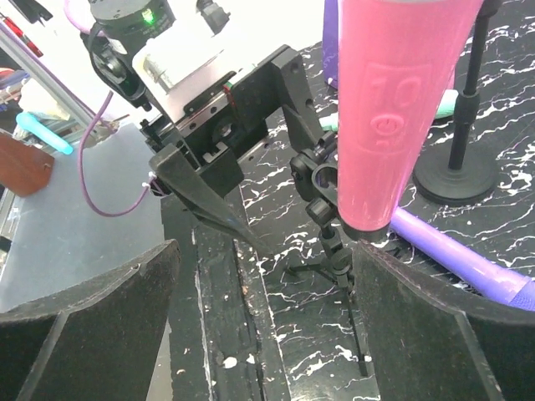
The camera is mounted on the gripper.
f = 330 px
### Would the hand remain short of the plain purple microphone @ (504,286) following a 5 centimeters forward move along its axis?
Yes.

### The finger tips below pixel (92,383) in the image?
No.

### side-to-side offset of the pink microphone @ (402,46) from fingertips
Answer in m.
Right by 0.037 meters.

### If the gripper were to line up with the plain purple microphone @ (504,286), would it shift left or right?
Right.

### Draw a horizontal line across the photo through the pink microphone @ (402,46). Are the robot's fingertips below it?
Yes.

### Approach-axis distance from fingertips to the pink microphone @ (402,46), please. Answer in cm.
0.6 centimeters.

